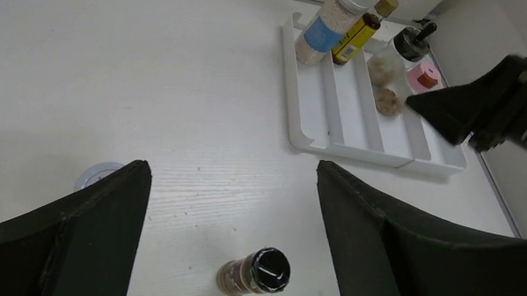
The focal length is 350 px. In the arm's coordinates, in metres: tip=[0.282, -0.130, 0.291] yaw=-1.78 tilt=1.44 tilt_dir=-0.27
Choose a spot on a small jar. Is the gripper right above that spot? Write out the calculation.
Small jar: at (348, 3)
Where the gripper would land: (139, 268)
Gap right in the image ~ 0.228 m
Gap up in the image ~ 0.358 m
Image right, in the arm's axes = (cos(yaw), sin(yaw)) = (cos(-1.78), sin(-1.78)) = (-0.208, -0.978)
Image up, in the arm's axes = (-sin(yaw), cos(yaw)) = (0.978, -0.208)
Move = gap right * image right + gap up * image up = 0.228 * (-0.208, -0.978) + 0.358 * (0.978, -0.208) = (0.303, -0.297) m
Goal = tip + move = (0.282, -0.130) + (0.303, -0.297) = (0.585, -0.427) m
Length of the move = sqrt(0.303**2 + (-0.297)**2) = 0.424 m
Lined up (within 0.02 m)? 0.424 >= 0.02, so no
